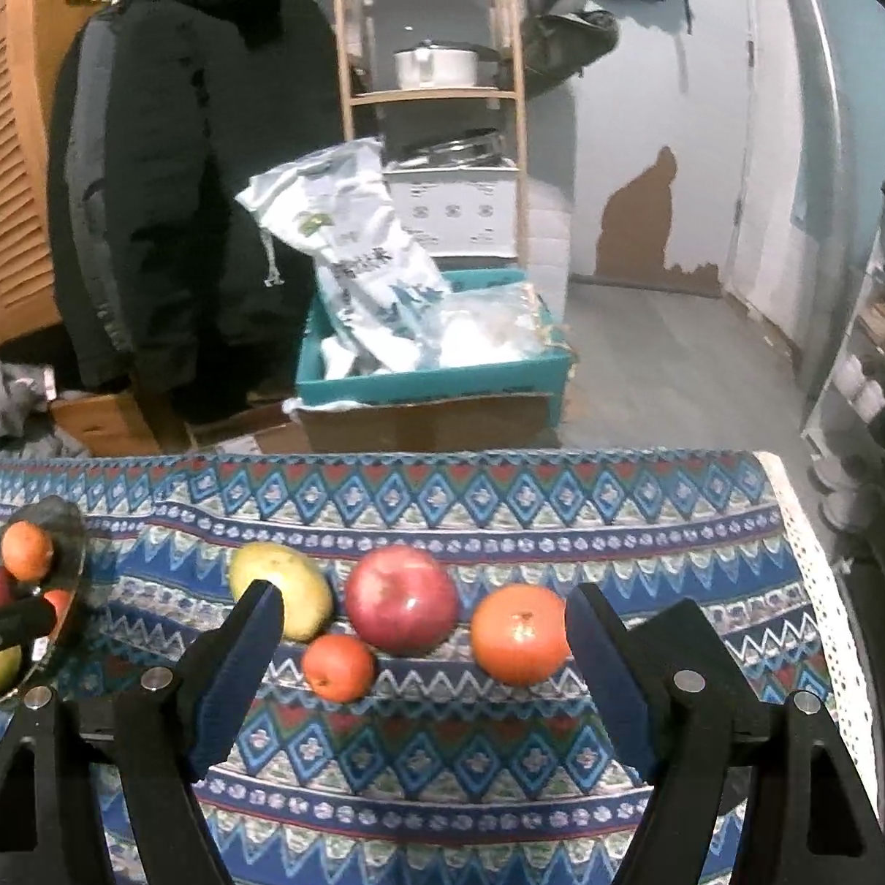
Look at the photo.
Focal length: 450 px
Width-wise, the large red apple @ (400, 598) comes in at 6.8 cm.
The segment joining the yellow pear @ (307, 598) and the large red apple @ (400, 598) has a length of 6.2 cm.
From the viewpoint of this photo, the large red apple @ (400, 598) is 26.2 cm away.
The camera depth at the yellow pear @ (307, 598) is 27.5 cm.
